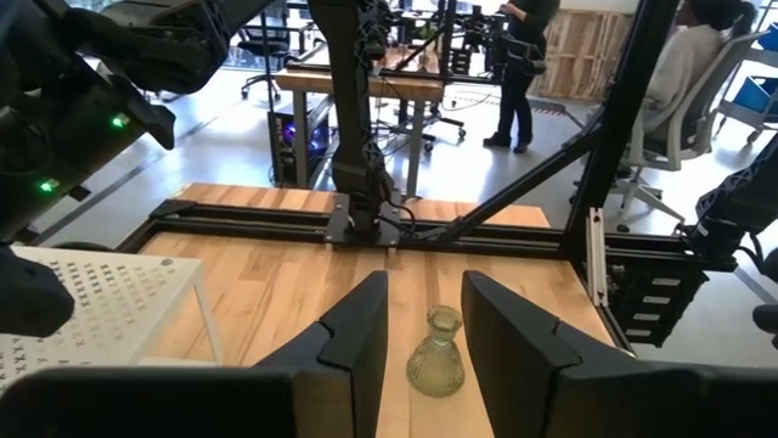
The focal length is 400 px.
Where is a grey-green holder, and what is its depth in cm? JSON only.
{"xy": [437, 354], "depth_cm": 46.6}
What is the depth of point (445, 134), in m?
3.722
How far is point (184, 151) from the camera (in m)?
3.099
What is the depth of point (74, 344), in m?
0.310
